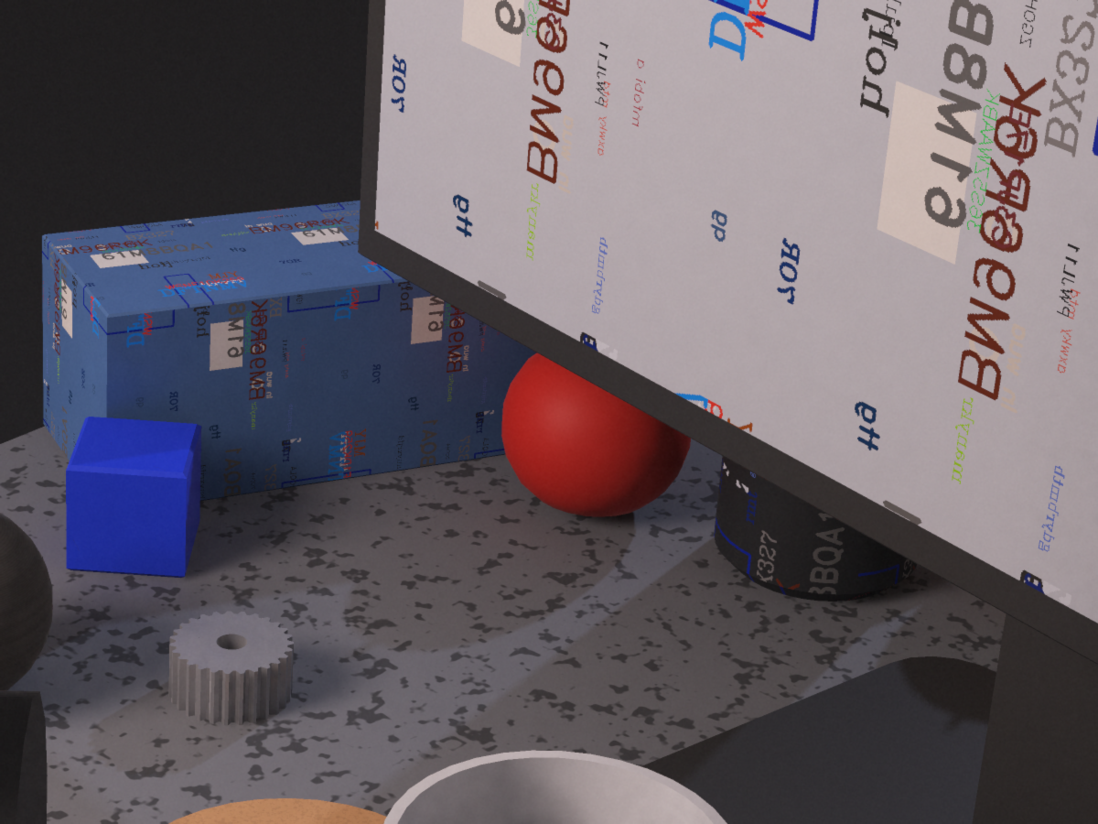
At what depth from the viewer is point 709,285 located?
788 mm

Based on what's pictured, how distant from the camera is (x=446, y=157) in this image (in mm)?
867

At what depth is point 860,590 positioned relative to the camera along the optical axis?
90.7 centimetres

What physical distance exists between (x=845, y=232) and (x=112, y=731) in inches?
10.15

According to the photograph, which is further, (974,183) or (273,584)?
(273,584)

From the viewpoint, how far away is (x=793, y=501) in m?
0.894

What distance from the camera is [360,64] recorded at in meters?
3.796

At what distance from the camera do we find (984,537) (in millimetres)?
729

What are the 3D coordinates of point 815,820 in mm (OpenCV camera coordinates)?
(74, 113, 780)

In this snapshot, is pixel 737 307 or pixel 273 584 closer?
pixel 737 307

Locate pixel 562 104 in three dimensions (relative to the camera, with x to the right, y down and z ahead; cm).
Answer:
(0.4, -8.9, 81.9)

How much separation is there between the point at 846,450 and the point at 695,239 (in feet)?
0.248

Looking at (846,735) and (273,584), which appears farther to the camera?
(273,584)

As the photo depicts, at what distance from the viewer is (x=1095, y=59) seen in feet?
2.179

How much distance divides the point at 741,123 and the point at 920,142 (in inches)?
2.57

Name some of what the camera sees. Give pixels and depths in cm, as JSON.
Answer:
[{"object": "block", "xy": [133, 497], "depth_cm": 88.4}]

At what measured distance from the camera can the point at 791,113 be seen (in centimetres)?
74.7

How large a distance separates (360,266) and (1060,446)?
319mm
